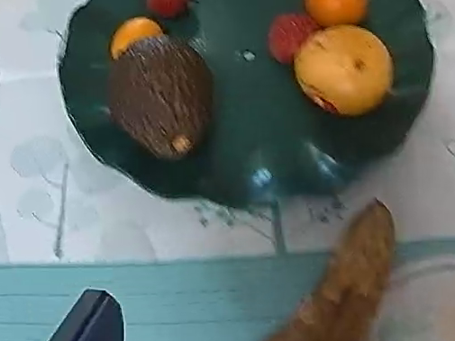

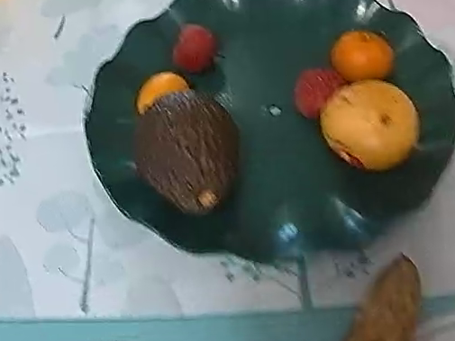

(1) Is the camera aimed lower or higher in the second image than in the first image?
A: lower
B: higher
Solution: B
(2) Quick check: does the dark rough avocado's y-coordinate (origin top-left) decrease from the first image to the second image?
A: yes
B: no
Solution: B
